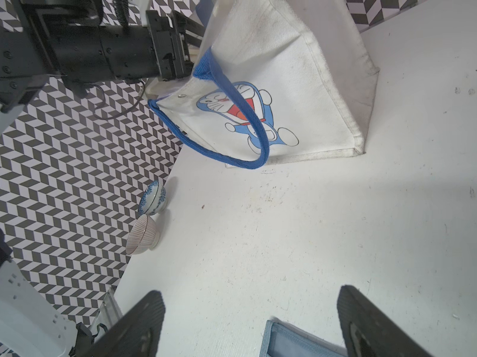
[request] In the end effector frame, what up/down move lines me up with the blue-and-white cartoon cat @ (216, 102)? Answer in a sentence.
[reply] That's 61 mm up, gripper frame.
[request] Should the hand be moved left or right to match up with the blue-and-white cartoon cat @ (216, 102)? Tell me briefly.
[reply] Left, no doubt.
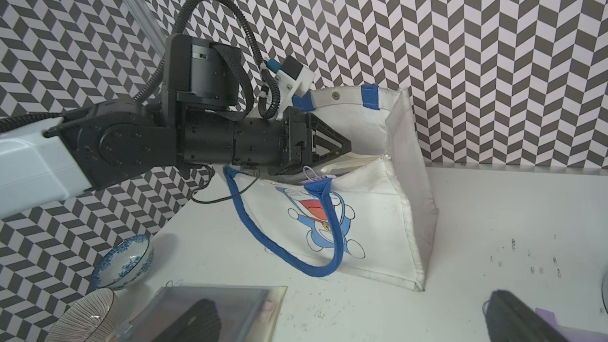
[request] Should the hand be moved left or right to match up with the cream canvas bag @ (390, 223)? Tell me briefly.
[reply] Right, no doubt.
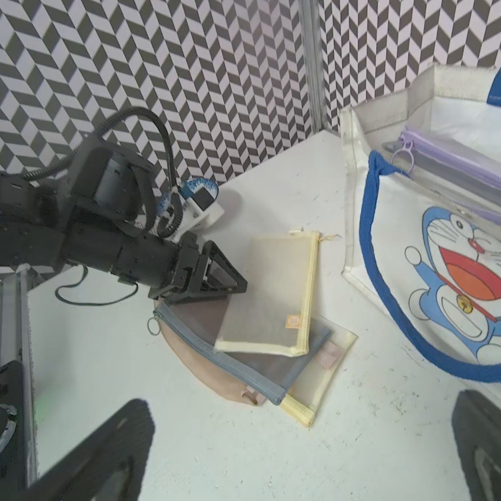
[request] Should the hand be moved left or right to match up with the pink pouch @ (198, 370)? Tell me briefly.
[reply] Left, no doubt.
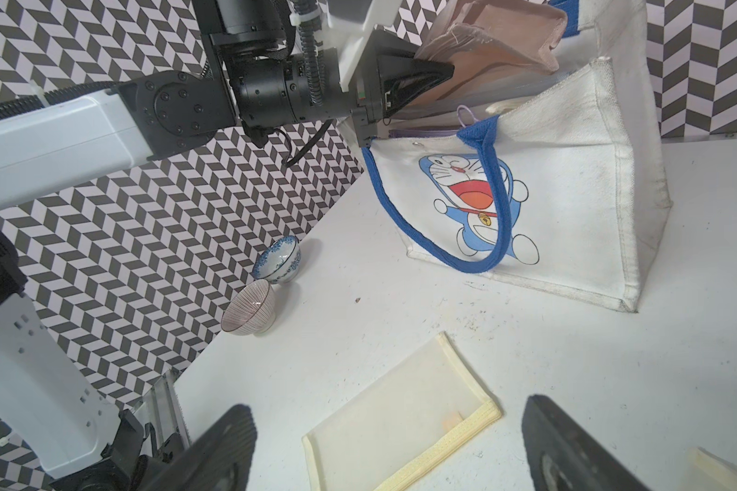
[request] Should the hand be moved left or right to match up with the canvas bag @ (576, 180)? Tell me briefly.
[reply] Right, no doubt.
